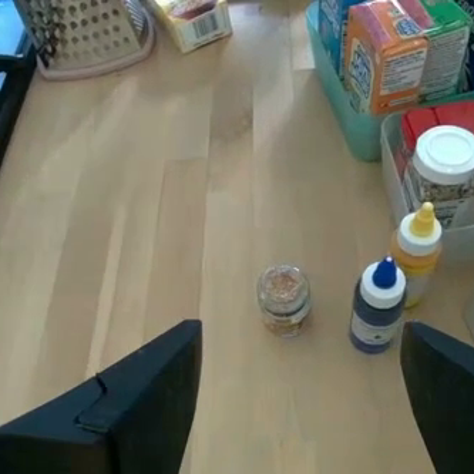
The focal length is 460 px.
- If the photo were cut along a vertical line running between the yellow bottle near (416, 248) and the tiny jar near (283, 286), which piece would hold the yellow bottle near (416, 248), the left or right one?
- Right
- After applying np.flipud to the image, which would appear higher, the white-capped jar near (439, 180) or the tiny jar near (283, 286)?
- The tiny jar
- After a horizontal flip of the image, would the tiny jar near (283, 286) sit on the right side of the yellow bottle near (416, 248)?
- Yes
